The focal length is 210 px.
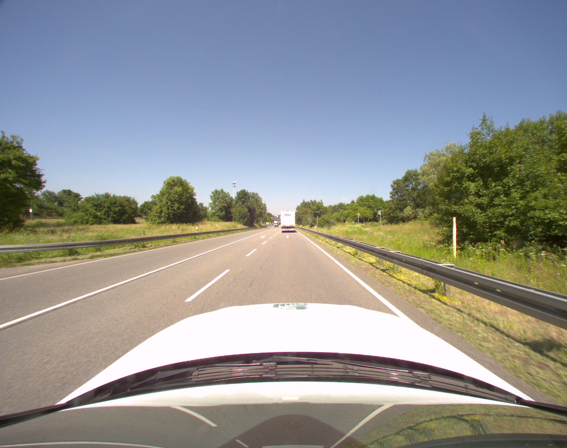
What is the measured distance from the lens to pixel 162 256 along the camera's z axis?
33.1ft

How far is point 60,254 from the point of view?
9.61 meters

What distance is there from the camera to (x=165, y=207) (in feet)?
134

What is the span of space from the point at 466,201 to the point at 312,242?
32.9 feet

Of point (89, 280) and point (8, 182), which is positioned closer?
point (89, 280)

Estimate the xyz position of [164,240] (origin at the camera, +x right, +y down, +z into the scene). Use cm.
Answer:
(-1121, 160, 1932)

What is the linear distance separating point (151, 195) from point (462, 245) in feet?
163

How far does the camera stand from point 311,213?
56.9 m

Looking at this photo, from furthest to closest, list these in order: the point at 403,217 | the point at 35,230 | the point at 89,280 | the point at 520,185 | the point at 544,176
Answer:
the point at 403,217 > the point at 35,230 > the point at 520,185 > the point at 544,176 > the point at 89,280

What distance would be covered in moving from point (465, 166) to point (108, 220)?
78.7 meters

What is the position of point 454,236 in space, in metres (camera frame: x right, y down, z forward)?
(7.05, 0.57, 8.95)

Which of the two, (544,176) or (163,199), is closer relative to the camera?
(544,176)

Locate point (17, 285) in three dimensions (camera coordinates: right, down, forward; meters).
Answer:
(-7.04, 1.62, 5.53)

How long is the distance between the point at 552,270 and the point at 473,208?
4260mm

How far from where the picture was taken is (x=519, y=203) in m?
7.65

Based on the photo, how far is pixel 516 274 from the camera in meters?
5.43

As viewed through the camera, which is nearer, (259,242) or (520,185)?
(520,185)

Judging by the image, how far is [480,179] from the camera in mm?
10053

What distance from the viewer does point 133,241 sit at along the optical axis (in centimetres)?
1285

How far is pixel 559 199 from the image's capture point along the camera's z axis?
5.68m

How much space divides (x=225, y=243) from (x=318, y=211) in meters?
38.7

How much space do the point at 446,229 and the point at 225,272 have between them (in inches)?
401

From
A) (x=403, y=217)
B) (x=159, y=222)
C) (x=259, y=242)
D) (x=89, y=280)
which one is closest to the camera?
(x=89, y=280)
